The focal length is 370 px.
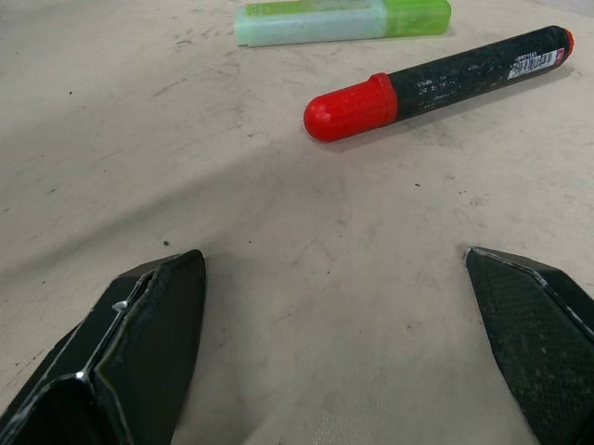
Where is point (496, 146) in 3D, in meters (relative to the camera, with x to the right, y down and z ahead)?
(0.074, -0.028, 0.132)

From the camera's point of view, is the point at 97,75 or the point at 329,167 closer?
the point at 329,167

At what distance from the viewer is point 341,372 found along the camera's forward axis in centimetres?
8.5

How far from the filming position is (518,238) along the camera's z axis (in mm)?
107

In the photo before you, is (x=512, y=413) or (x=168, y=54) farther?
(x=168, y=54)

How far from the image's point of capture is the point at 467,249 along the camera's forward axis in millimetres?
104

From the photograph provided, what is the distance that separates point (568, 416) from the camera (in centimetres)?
6.5

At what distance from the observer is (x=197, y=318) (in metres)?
0.091

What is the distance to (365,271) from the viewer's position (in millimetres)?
101

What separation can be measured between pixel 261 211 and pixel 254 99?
63mm

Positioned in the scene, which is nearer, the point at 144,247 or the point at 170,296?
the point at 170,296

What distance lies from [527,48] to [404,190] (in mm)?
90

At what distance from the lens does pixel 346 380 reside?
3.30 inches

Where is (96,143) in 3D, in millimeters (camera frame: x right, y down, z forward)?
(-75, -30, 138)

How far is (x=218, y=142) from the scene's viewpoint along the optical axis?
136mm

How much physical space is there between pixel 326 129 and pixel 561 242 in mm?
81

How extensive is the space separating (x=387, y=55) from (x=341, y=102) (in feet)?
0.206

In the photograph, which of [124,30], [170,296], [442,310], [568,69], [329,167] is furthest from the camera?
[124,30]

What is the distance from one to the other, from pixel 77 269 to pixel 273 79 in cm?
11.2

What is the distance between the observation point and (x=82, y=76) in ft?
0.569

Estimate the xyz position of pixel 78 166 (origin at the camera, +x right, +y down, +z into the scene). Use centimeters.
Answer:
(-7.7, -2.0, 13.0)

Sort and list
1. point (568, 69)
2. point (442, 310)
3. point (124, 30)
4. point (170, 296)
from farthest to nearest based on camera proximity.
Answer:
point (124, 30)
point (568, 69)
point (442, 310)
point (170, 296)
